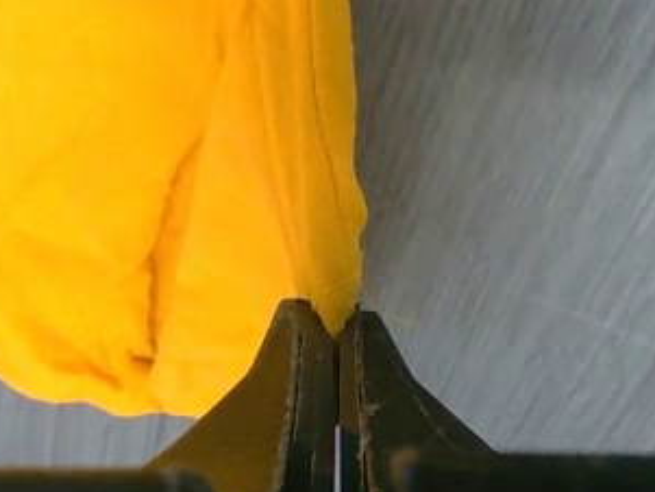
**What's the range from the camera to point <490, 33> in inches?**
7.4 inches

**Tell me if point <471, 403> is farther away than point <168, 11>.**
yes

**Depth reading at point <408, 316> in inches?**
9.3 inches

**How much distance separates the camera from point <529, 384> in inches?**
9.2 inches

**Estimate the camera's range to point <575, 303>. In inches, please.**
8.5 inches

